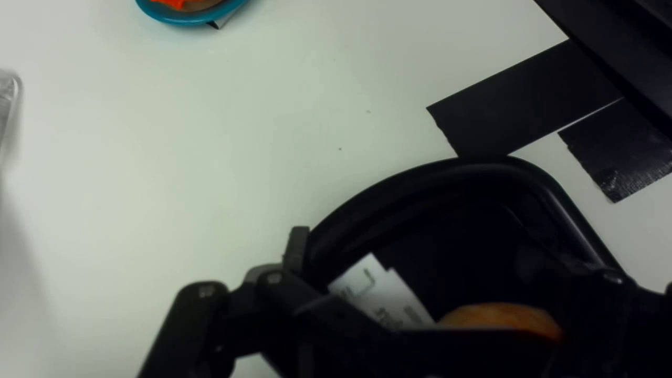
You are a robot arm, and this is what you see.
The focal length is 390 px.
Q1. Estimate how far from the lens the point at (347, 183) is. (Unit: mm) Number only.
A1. 233

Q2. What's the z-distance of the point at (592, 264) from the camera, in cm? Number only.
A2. 18.2

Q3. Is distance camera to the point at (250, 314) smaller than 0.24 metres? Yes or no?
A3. Yes.

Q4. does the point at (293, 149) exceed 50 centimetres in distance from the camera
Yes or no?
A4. No.

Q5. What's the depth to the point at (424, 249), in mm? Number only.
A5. 213

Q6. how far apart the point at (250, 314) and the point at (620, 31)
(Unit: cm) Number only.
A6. 35.2

